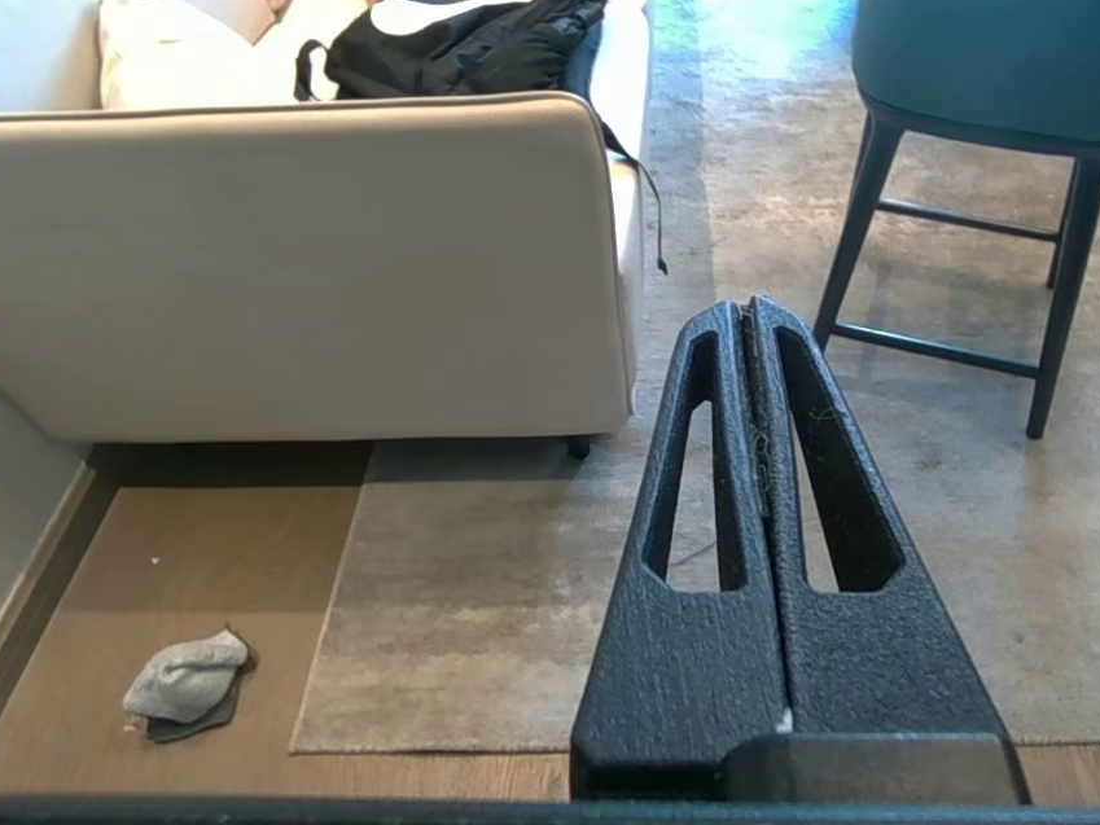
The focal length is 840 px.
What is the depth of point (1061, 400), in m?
1.364
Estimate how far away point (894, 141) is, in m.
1.089
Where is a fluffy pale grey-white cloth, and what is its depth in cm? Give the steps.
Position in the image: (185, 680)
Endpoints: (160, 652), (214, 705)
Span in pixels = sqrt((214 - 160)**2 + (705 - 652)**2) = 76 px
Actual span ~ 9.6 cm
Distance = focal length * actual span / span in pixels = 840 * 9.6 / 76 = 106.1 cm
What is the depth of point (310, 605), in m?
1.176
